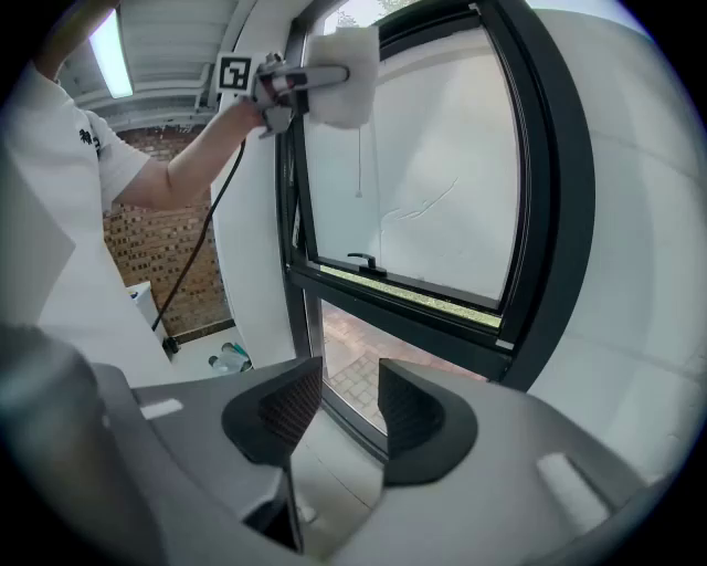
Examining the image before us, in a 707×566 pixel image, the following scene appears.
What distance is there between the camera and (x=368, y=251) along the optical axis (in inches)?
22.05

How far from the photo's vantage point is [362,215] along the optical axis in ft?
1.74

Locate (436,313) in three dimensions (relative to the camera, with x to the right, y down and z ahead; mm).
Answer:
(175, 67, 317)

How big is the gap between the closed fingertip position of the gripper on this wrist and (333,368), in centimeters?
144.3

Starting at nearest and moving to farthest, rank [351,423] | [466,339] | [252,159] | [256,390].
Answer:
[256,390]
[466,339]
[252,159]
[351,423]

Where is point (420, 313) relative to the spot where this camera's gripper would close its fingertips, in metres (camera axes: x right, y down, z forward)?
(0.152, 0.016, 0.227)

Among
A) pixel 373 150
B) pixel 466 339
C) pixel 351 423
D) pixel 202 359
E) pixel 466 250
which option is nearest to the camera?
pixel 466 339

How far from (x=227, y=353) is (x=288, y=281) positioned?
1.02 meters

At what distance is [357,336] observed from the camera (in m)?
1.74

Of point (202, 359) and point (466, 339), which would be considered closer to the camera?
point (466, 339)

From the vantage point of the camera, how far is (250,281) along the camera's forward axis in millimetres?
687

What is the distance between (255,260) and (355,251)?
1.463 ft

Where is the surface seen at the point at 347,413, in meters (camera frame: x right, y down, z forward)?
(-0.020, 0.734, 0.777)

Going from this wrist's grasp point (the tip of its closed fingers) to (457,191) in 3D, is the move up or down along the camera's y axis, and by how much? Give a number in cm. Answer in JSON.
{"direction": "up", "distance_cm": 25.4}

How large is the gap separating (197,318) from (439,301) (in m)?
2.15

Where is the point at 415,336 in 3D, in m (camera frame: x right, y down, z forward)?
(0.146, 0.127, 0.352)

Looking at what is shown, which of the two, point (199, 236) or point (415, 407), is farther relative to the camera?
point (199, 236)

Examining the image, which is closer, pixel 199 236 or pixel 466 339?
pixel 466 339

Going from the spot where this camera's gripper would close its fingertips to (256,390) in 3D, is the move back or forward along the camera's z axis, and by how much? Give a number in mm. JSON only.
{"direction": "back", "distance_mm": 44}

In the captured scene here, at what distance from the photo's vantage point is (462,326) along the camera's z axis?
0.903 feet

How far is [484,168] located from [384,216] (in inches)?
11.23

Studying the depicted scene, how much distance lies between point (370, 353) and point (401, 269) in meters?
1.25

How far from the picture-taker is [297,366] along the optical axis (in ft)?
0.30

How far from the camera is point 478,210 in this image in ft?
0.98

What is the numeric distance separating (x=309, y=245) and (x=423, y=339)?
0.62 meters

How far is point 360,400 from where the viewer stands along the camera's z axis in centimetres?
106.2

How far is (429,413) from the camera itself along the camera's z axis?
0.06 metres
